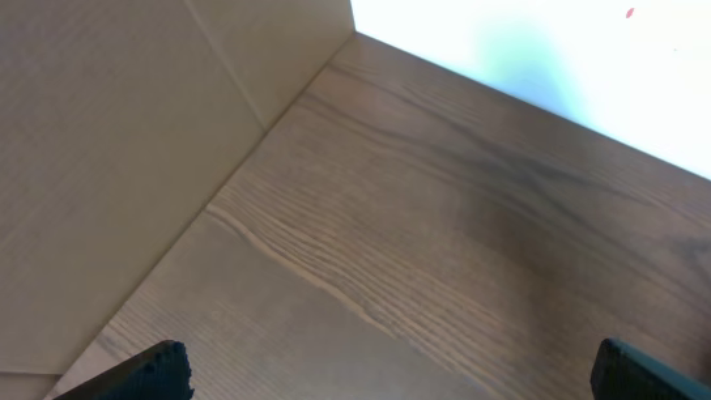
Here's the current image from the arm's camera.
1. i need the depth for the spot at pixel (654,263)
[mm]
Somewhere near 447 millimetres.
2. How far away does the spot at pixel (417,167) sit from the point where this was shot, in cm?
54.3 centimetres.
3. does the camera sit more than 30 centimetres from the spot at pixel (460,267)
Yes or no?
Yes.
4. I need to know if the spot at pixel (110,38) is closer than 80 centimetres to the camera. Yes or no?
Yes.
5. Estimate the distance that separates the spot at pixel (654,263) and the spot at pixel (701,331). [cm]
It comes to 8.0 centimetres.
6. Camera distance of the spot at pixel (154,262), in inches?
21.0 inches from the camera.
